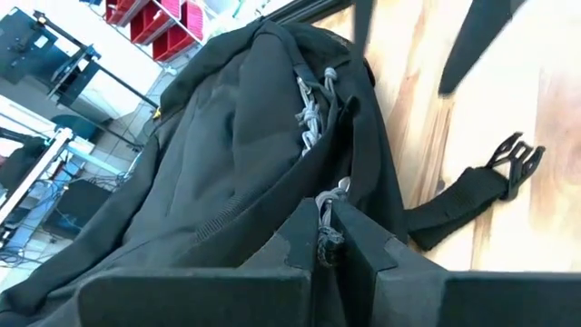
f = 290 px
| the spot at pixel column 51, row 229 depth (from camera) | 2499 mm |
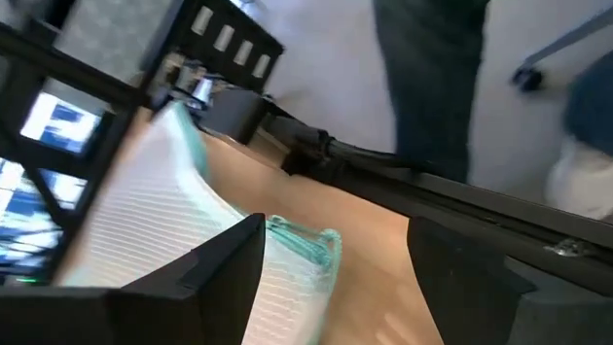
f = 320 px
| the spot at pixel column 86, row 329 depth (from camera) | 36 mm |
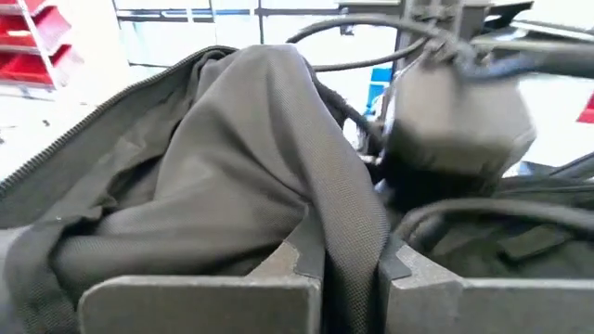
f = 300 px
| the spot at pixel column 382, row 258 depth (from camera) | 68 mm |
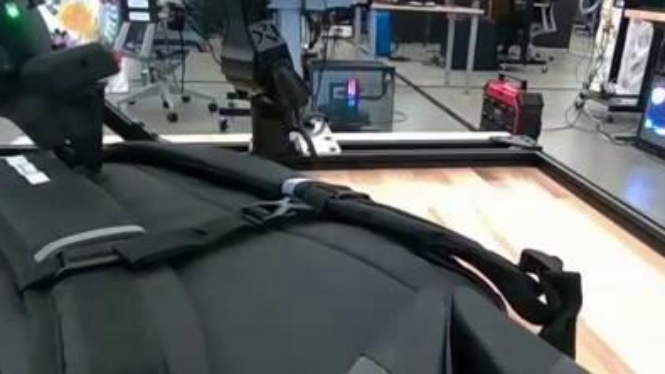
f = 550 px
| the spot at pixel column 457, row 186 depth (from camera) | 673 mm |
